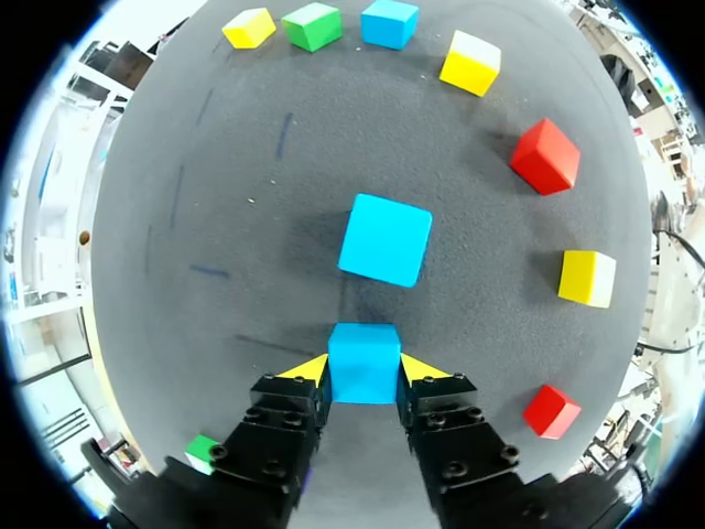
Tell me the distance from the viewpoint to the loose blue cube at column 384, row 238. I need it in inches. 3.3 inches
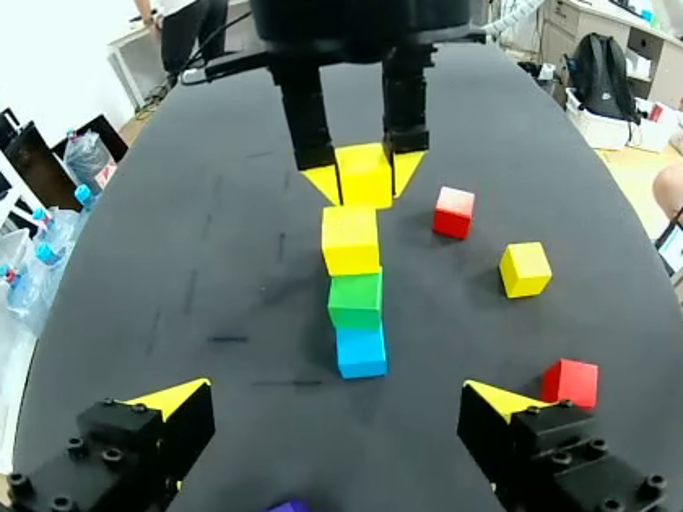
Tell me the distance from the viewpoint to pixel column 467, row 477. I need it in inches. 6.8 inches
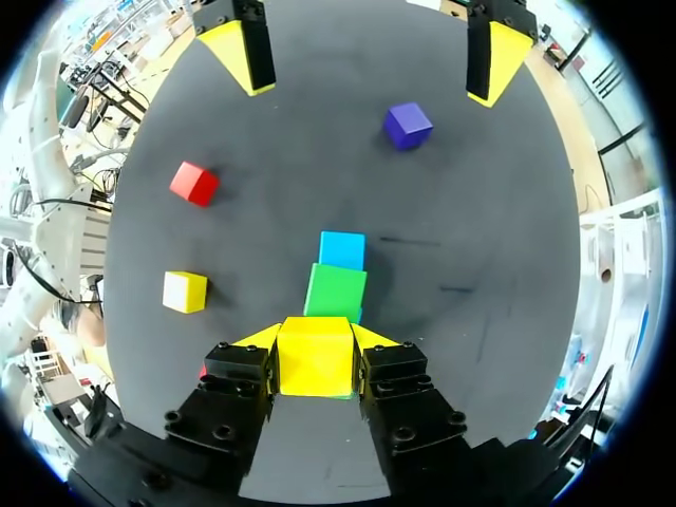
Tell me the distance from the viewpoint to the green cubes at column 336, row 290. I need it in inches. 4.6 inches
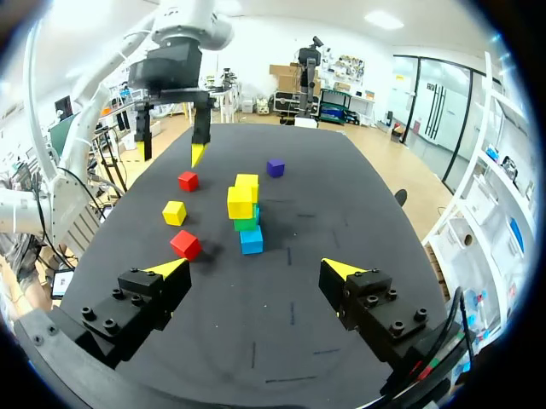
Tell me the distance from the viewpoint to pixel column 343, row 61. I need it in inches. 128.3 inches
